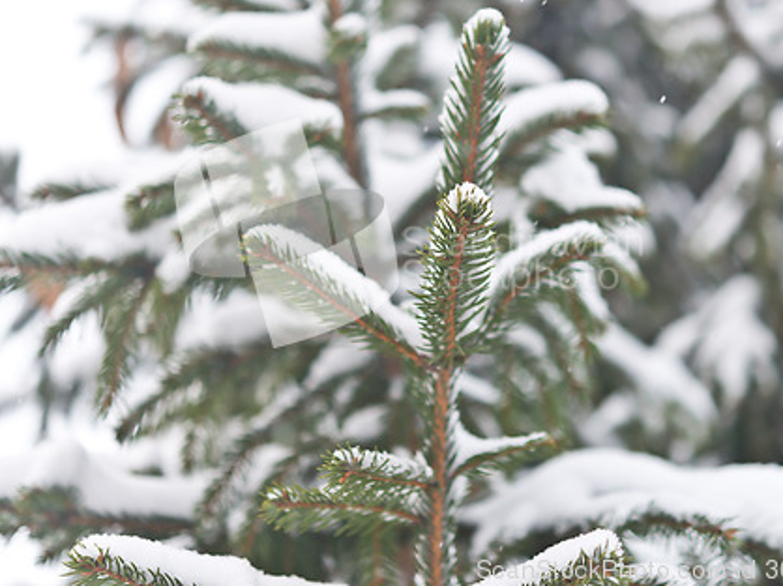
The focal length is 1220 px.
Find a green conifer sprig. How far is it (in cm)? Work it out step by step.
Pixel: (474, 105)
Edges: (463, 182), (487, 10)
Size in pixels = √((487 - 463)² + (182 - 10)²) = 174 px
Physical size ≈ 10.5 cm
Depth = focal length · physical size / size in pixels = 1220 · 10.5 / 174 = 73.6 cm
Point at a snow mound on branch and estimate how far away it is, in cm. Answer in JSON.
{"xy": [677, 495], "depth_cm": 84.8}
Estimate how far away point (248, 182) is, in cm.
91.2
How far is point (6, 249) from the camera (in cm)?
91.6
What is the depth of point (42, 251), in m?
0.926
